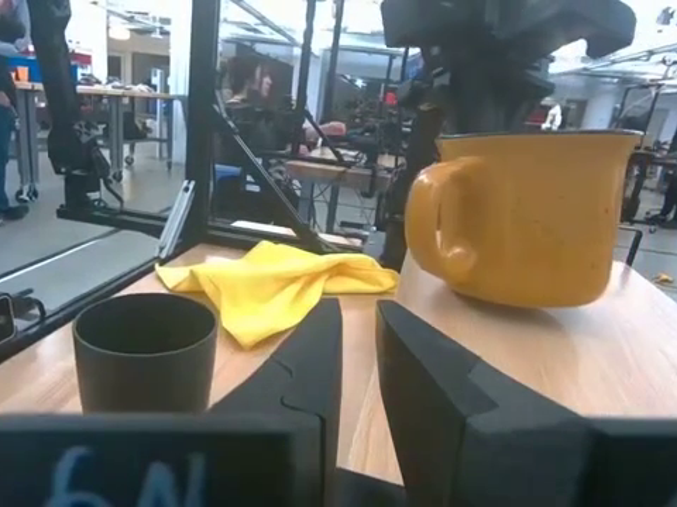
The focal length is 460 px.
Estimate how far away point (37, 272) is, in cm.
291.4
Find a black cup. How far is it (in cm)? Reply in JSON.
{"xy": [145, 333], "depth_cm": 28.4}
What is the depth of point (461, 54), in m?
0.324
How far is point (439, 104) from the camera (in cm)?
36.6
